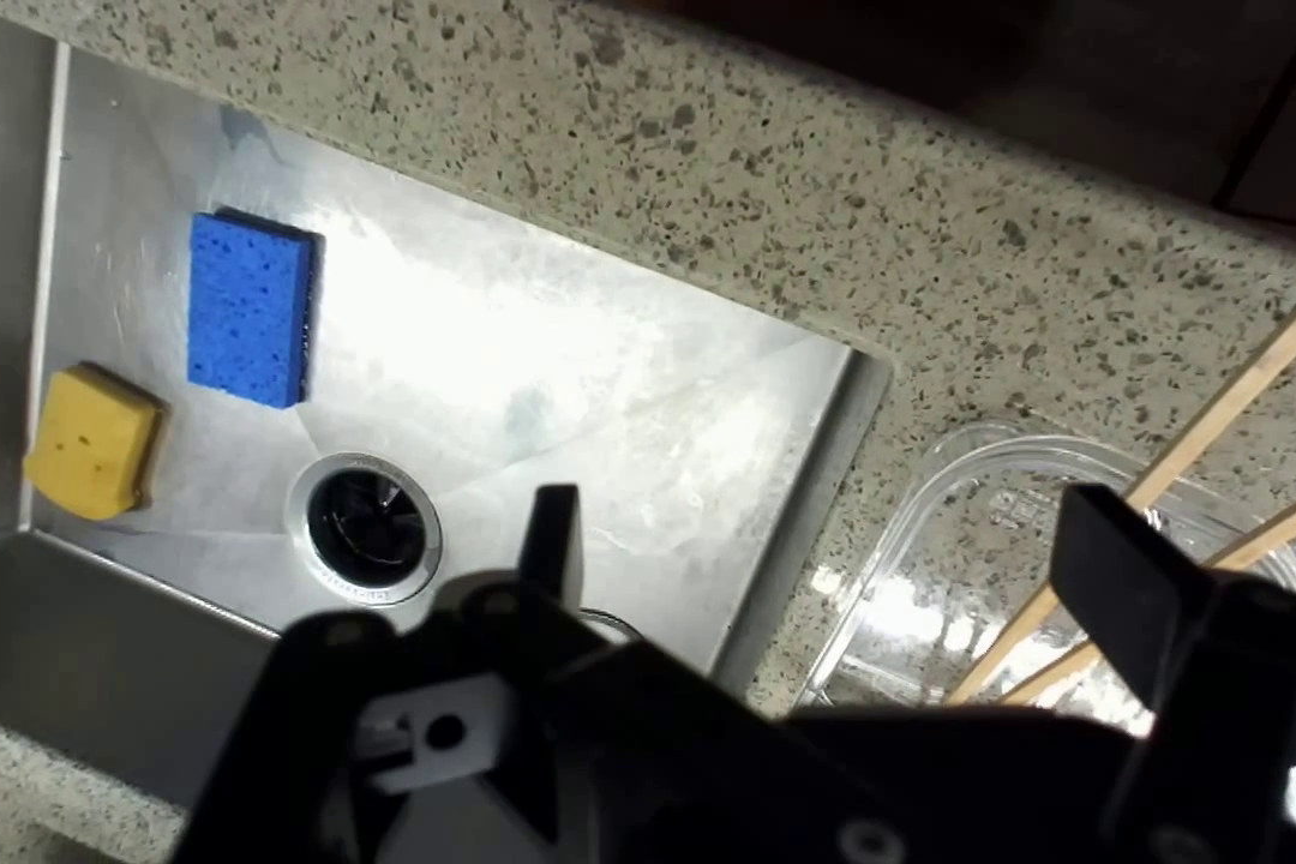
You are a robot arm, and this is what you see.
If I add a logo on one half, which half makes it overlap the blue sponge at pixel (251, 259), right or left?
left
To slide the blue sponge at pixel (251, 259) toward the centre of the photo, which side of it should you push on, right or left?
left
